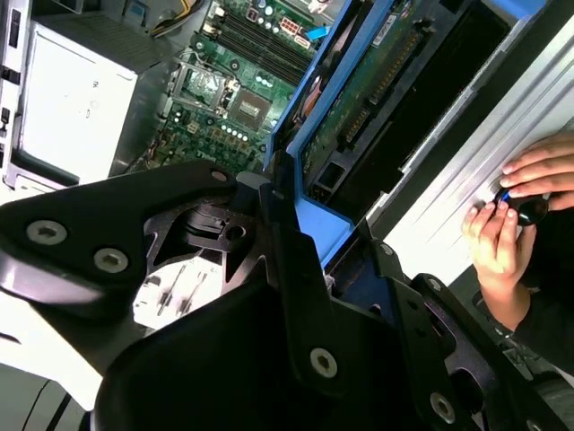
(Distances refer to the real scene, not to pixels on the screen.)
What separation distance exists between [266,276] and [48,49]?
290mm

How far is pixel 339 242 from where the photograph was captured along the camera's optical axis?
0.136m

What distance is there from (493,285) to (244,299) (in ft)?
1.971

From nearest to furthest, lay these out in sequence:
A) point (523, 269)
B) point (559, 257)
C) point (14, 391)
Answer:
point (523, 269) → point (559, 257) → point (14, 391)

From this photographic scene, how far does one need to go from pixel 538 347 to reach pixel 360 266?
75.0cm

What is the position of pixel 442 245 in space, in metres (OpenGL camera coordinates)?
(0.249, -0.050, -0.560)

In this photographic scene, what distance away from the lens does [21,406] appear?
44.08 inches

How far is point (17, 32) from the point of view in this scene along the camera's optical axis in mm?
256

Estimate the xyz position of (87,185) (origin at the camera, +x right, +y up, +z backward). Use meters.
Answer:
(-0.046, 0.007, -0.081)

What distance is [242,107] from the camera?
42.8 cm

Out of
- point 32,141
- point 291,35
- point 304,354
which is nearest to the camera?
point 304,354

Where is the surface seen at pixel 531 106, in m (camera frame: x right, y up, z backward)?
(0.312, 0.137, -0.446)

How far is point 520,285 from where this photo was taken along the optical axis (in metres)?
0.634

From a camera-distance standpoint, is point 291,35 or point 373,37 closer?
point 373,37

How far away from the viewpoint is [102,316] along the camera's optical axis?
6.6cm

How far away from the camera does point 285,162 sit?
147mm

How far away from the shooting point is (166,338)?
6.3 centimetres

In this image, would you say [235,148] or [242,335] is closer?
[242,335]

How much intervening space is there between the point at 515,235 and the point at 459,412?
49.1 centimetres

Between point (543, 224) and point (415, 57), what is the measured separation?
2.685ft

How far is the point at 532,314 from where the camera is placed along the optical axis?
2.217ft

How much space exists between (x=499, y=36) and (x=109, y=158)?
1.012 feet

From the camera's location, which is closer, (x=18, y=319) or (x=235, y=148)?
(x=18, y=319)
